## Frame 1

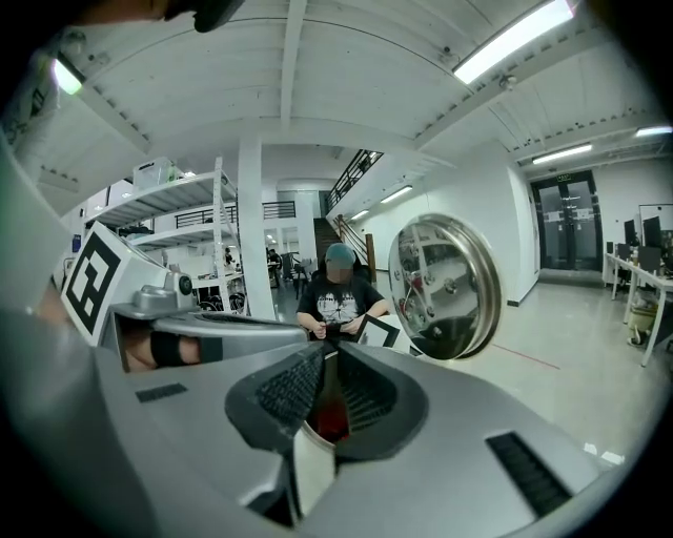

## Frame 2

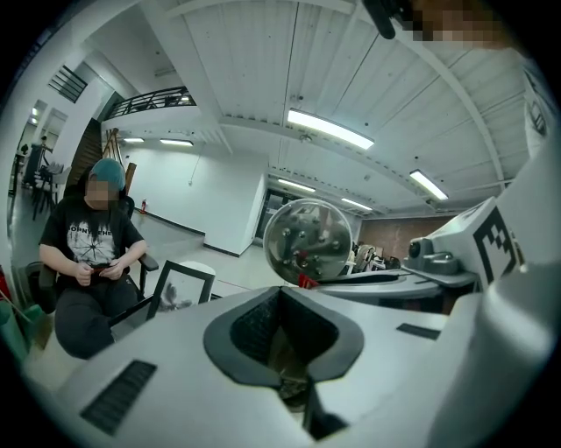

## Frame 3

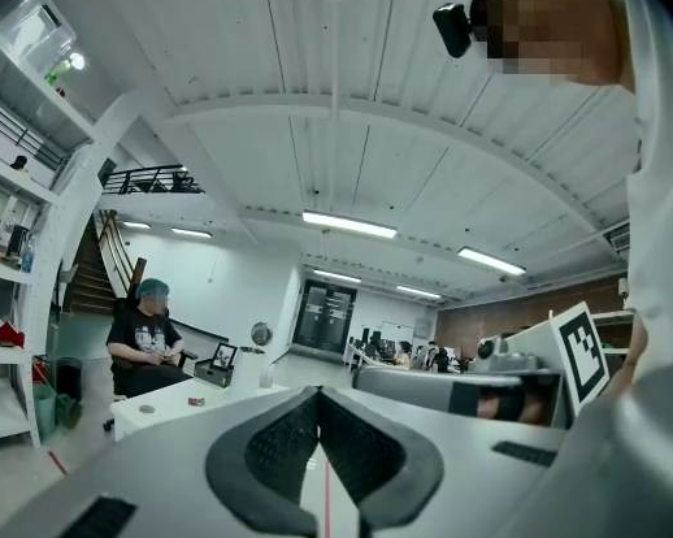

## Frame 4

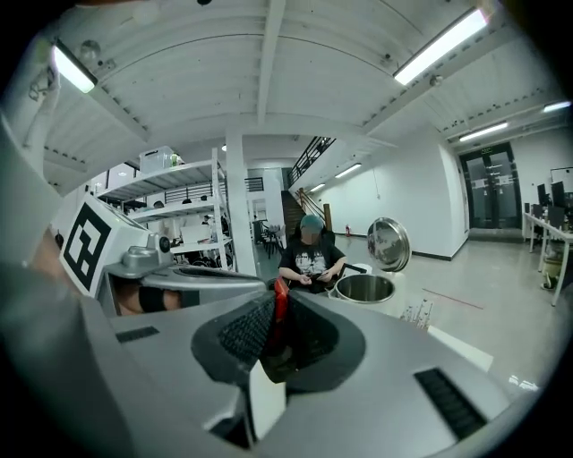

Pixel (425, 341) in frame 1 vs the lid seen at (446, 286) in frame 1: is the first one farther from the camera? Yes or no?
yes
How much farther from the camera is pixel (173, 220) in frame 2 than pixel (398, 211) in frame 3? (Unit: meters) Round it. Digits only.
0.5
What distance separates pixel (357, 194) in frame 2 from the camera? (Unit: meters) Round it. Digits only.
4.1
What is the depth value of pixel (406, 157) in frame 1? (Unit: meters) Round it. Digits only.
2.2
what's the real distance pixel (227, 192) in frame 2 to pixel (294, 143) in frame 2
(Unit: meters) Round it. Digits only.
2.1
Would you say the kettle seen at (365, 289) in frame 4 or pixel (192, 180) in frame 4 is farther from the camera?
pixel (192, 180) in frame 4
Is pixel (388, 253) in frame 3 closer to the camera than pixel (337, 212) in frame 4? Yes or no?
yes
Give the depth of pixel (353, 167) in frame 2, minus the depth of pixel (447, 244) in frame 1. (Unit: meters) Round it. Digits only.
2.6
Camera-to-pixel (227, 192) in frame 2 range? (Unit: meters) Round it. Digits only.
3.3
